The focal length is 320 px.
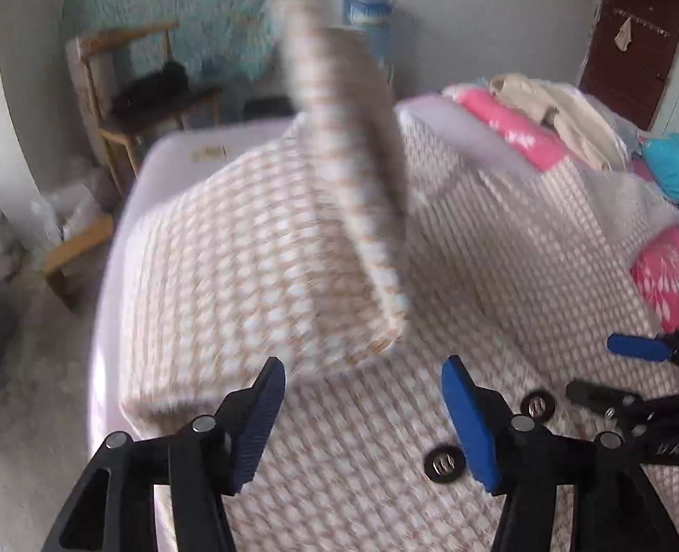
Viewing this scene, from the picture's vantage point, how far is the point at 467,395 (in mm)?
87

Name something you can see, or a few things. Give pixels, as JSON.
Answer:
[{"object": "sleeve", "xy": [347, 198]}]

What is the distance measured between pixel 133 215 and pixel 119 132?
68.2 centimetres

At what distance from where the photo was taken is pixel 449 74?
1687 millimetres

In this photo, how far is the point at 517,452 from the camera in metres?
0.061

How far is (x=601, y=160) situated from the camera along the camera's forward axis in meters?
0.397

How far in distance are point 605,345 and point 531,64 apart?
2.562 metres

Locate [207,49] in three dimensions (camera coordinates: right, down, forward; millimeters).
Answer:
(-690, -1139, 1209)

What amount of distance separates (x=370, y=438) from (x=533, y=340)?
0.506 ft

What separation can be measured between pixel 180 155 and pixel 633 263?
2.183ft

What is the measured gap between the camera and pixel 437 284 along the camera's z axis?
250 mm

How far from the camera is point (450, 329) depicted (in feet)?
0.736

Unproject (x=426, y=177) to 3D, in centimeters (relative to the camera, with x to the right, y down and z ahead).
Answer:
(10.5, -12.1, 36.6)

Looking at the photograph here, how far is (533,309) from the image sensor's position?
24.2 centimetres

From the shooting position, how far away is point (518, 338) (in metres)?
0.222

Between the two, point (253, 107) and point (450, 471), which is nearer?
point (450, 471)

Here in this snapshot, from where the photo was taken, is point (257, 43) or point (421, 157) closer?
point (421, 157)

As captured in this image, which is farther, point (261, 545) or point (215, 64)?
point (215, 64)
